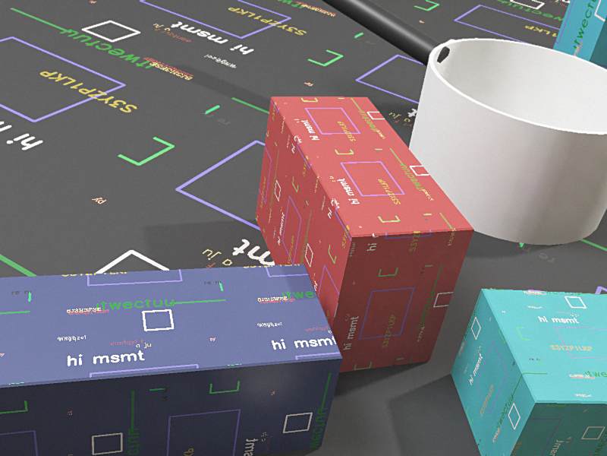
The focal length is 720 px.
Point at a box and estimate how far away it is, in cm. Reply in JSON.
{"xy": [360, 226], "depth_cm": 34.9}
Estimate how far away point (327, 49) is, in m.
0.804
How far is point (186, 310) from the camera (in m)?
0.329
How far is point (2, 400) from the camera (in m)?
0.283
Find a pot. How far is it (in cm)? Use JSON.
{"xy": [501, 150], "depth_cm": 49.9}
